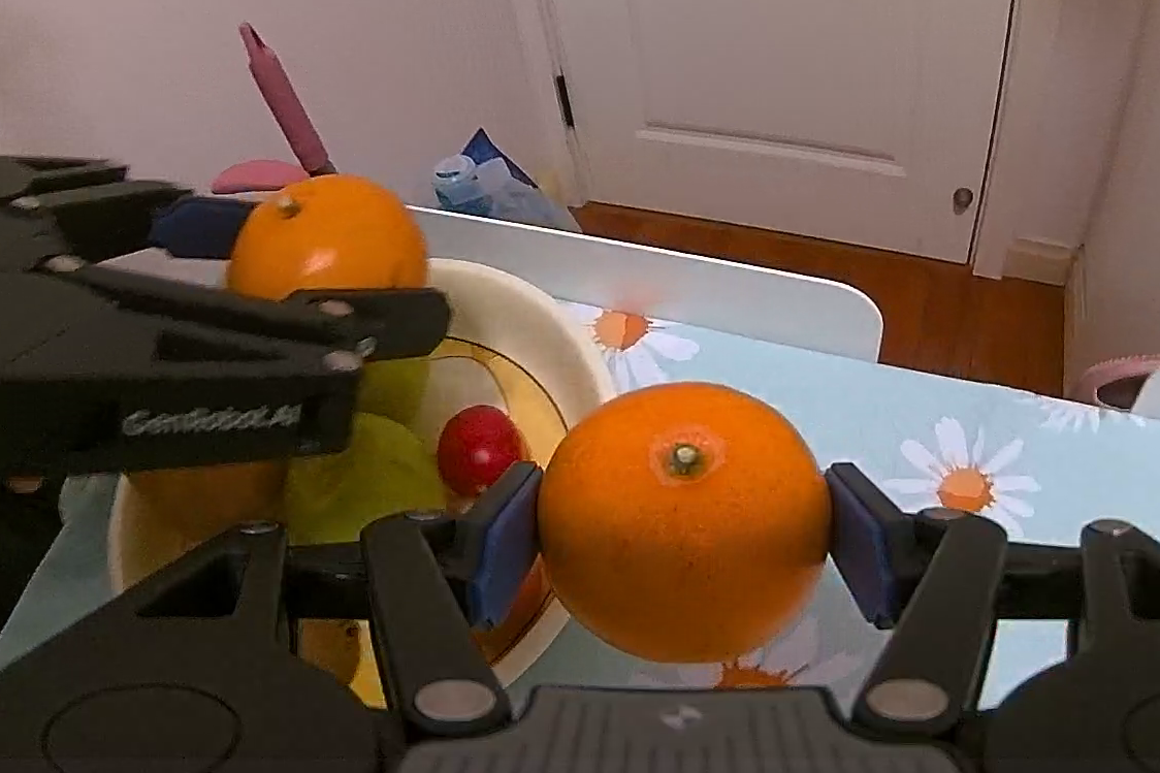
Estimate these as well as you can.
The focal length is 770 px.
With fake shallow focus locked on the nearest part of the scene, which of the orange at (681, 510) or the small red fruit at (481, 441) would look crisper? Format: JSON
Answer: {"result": "the orange"}
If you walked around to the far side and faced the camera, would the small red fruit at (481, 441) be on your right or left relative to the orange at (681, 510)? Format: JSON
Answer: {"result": "right"}
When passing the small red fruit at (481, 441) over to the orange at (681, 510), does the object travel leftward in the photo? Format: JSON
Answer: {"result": "no"}
